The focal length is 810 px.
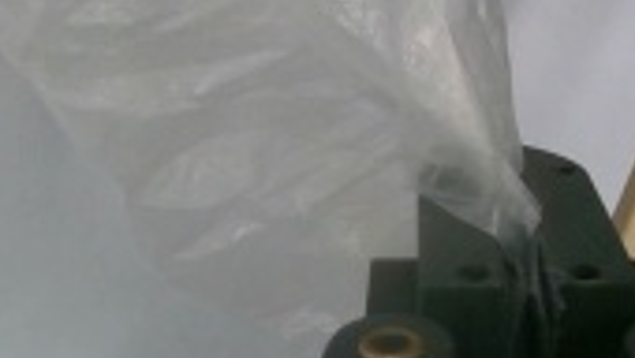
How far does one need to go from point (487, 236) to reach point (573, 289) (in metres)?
0.018

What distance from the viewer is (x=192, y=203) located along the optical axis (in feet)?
0.490

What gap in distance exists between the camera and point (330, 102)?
123 mm

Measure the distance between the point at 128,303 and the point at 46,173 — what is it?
0.038 meters

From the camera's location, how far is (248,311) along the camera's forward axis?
0.157m

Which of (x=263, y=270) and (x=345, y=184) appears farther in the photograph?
(x=263, y=270)

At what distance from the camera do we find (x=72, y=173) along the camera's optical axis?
7.15 inches

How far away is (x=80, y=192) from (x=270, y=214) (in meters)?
0.057

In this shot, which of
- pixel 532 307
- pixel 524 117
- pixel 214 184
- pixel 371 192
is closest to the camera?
pixel 532 307

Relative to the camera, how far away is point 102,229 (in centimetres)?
17.4

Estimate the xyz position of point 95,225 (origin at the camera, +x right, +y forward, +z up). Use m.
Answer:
(-0.045, 0.174, -0.010)

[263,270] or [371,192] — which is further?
[263,270]

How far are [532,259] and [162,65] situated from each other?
0.073m

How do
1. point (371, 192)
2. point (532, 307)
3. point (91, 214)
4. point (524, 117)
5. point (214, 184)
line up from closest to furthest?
point (532, 307) → point (371, 192) → point (214, 184) → point (91, 214) → point (524, 117)

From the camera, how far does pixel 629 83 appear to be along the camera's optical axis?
0.687 ft

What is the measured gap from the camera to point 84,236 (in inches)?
6.77

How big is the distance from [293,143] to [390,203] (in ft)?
0.068

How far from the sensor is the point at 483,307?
0.080m

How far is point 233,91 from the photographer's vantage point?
13.4 cm

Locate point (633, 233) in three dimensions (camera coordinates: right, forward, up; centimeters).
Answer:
(7.8, 19.2, -1.3)

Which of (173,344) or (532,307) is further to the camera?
(173,344)

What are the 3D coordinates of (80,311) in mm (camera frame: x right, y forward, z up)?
(-45, 162, -25)

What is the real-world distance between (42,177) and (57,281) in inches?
1.04
